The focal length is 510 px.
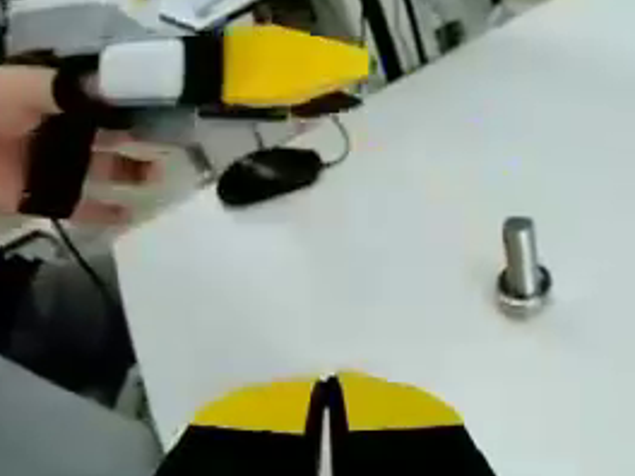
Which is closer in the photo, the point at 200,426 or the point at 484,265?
the point at 200,426

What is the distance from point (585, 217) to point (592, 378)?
138mm

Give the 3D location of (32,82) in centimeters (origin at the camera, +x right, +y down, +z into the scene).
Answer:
(-12.4, -6.3, 18.9)

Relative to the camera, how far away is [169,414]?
332 mm

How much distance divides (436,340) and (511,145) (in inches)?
8.55

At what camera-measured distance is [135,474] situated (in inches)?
11.50

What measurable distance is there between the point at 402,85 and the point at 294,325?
1.201 feet

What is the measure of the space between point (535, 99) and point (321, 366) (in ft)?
1.144

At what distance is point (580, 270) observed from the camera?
1.006ft

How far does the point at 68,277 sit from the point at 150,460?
1.850 feet

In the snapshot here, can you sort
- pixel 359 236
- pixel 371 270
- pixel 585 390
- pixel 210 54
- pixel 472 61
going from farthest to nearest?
pixel 472 61, pixel 359 236, pixel 371 270, pixel 585 390, pixel 210 54

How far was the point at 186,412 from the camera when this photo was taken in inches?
13.03

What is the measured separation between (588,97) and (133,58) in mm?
442

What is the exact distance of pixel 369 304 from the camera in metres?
0.357

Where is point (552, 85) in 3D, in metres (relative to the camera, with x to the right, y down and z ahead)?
(0.253, -0.155, 0.485)

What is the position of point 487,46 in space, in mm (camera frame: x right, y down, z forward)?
(226, -245, 609)

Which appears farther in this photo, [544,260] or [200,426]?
[544,260]

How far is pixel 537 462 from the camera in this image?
0.747 ft

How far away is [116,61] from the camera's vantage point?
7.08 inches

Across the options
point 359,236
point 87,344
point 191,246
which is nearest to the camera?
point 359,236

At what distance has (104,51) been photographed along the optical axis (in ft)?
0.596

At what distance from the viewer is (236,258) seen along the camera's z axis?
447 millimetres

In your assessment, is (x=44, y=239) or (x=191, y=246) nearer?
(x=191, y=246)
